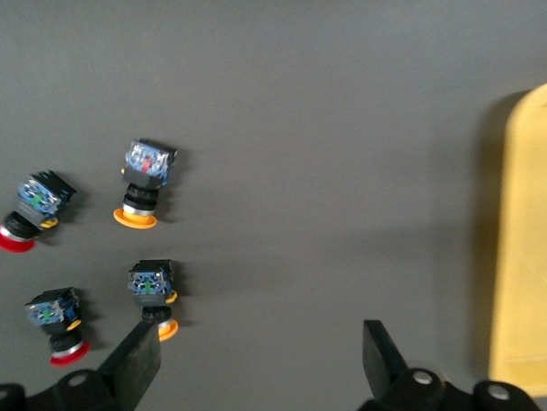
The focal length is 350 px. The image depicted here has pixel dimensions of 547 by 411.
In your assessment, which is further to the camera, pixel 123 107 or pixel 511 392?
pixel 123 107

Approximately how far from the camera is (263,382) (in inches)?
16.16

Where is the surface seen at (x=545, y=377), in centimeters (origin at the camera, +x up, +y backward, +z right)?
(-19.0, -37.6, 30.2)

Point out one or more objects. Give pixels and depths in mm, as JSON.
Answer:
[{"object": "switches", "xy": [146, 164], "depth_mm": 305}]

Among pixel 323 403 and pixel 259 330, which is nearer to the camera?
pixel 259 330

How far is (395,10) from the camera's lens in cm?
29.2

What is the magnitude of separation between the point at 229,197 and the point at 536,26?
0.307m

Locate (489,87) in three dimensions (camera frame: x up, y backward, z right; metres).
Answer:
(0.105, -0.307, 0.193)

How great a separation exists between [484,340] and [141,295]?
37.9 centimetres

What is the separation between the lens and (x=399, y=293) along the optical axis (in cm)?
37.1

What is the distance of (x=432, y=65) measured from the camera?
0.303 metres

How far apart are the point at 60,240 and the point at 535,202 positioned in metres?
0.479

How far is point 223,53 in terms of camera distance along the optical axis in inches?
12.00

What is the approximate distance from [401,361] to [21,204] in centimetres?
34.3

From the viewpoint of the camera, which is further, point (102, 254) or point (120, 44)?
point (102, 254)

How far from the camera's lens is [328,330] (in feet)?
1.269

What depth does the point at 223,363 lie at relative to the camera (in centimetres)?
40.3

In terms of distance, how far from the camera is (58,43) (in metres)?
0.305
